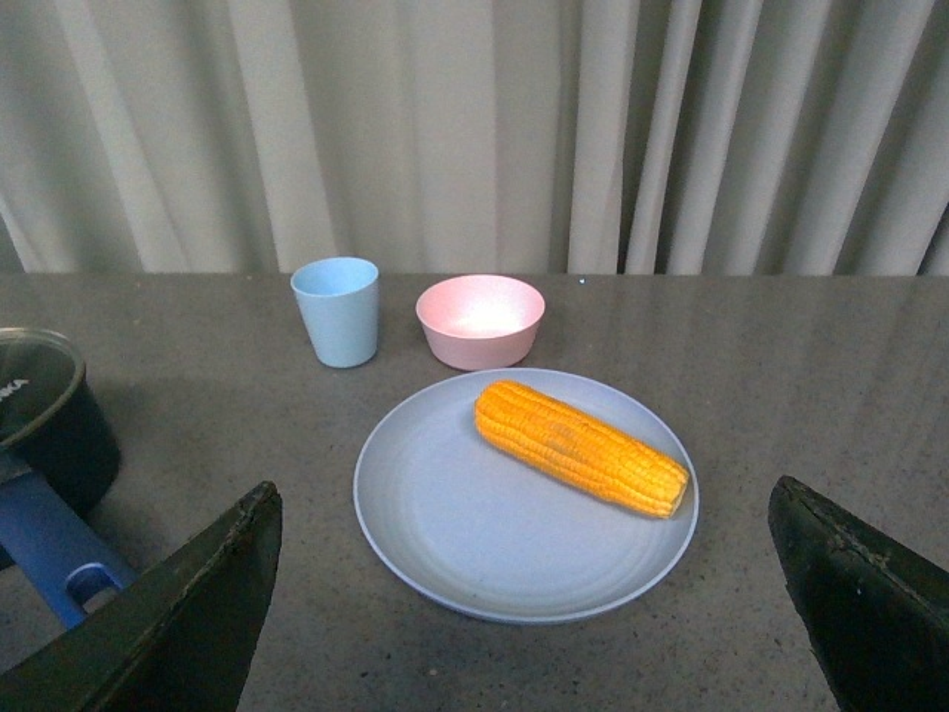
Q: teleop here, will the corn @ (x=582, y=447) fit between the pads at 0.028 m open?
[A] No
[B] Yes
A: A
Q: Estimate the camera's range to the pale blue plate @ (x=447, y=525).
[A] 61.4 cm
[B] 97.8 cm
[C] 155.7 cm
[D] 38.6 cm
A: D
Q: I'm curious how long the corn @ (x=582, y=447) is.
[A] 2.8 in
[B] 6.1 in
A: B
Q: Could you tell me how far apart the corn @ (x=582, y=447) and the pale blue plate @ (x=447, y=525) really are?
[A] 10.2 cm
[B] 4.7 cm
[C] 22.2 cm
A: A
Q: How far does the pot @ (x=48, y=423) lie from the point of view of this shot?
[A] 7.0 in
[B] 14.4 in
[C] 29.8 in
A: B
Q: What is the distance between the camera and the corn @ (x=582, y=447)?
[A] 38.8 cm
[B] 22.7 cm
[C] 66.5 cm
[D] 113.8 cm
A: A
